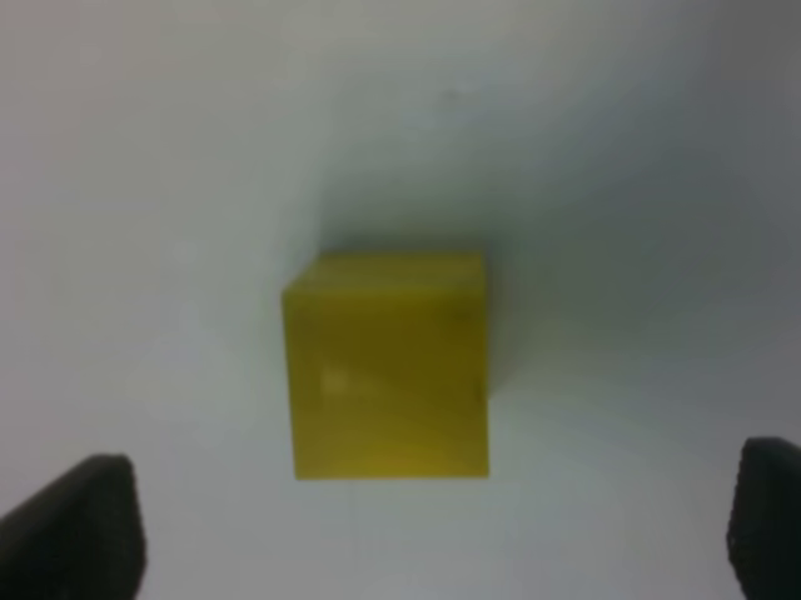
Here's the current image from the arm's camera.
> How wide is the yellow cube, so I know how far to open the claw?
3.8 cm
